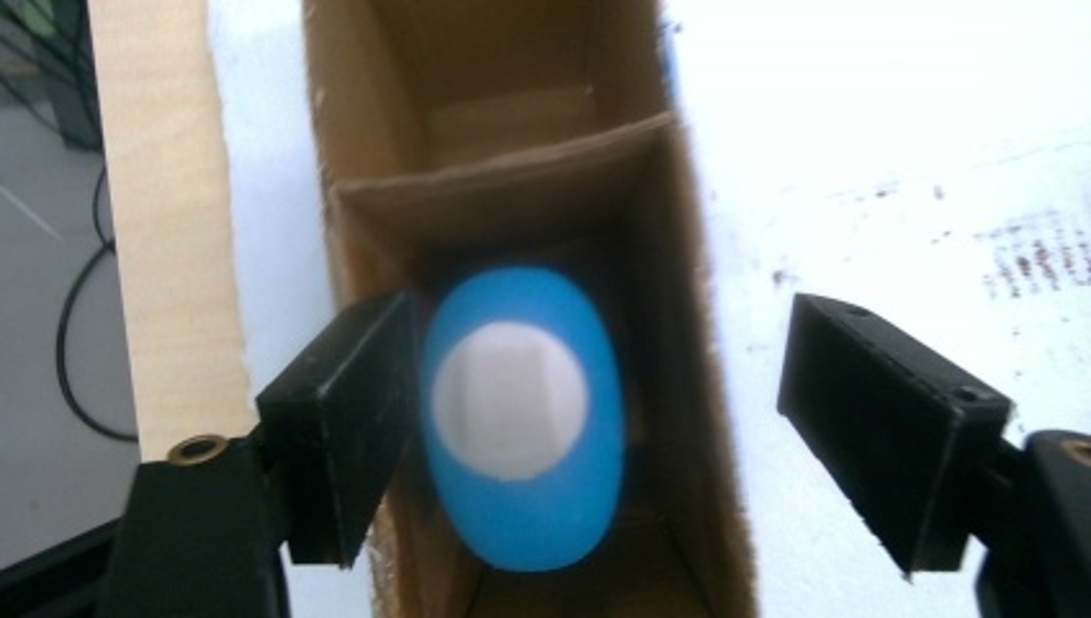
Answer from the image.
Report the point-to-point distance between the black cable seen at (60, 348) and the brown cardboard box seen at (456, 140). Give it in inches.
43.8 in

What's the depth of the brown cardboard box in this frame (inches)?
12.7 in

